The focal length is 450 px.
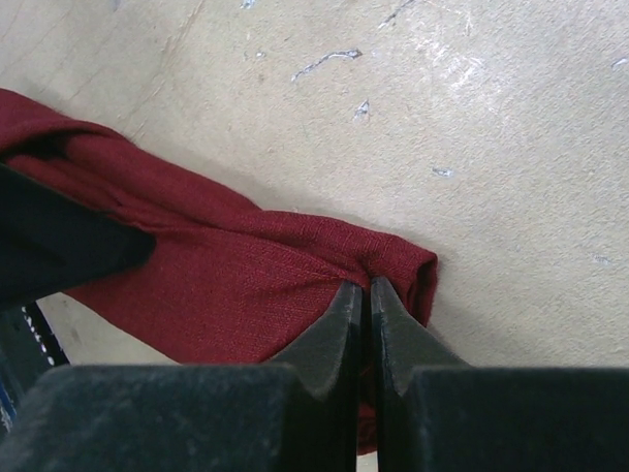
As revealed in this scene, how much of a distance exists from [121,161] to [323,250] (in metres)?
0.108

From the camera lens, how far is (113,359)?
0.256 metres

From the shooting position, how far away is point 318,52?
16.8 centimetres

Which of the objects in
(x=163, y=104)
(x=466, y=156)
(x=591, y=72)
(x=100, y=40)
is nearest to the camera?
(x=591, y=72)

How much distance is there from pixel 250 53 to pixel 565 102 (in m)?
0.122

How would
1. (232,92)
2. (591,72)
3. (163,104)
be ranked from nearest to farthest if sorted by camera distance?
(591,72) → (232,92) → (163,104)

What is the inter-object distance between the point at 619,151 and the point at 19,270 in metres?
0.207

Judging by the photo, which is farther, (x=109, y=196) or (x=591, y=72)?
(x=109, y=196)

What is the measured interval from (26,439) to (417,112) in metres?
0.138

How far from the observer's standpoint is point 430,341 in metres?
0.088

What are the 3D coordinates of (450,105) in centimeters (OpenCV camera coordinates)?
(4.4, -4.2, 14.1)

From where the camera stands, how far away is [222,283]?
184 mm

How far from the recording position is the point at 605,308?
0.394ft

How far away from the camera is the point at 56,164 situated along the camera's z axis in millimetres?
228

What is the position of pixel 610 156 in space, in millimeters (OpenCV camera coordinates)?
(84, -23, 117)

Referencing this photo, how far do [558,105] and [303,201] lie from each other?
0.314 ft

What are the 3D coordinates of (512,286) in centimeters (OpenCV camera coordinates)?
(6.3, 1.6, 13.5)

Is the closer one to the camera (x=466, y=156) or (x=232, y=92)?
(x=466, y=156)

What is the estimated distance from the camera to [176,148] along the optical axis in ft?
0.705

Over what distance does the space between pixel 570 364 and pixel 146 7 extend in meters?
0.231

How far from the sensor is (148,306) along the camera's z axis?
0.209 m

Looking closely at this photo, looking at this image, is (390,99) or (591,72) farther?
(390,99)

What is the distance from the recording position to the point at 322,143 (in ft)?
0.558
